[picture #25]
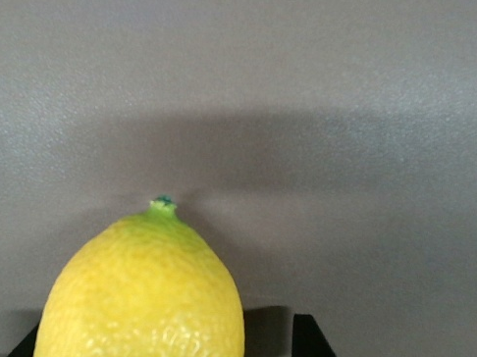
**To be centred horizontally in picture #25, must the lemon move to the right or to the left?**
right

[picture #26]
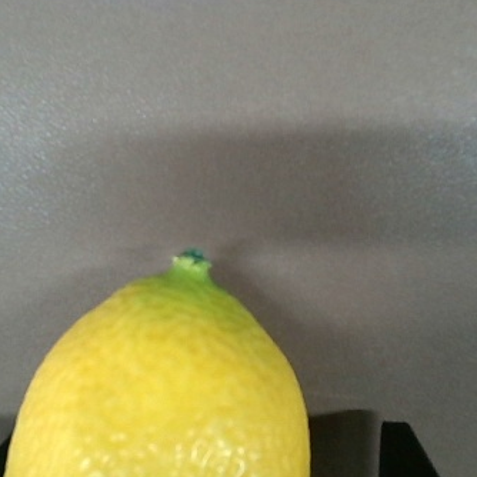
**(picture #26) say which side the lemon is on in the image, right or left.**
left

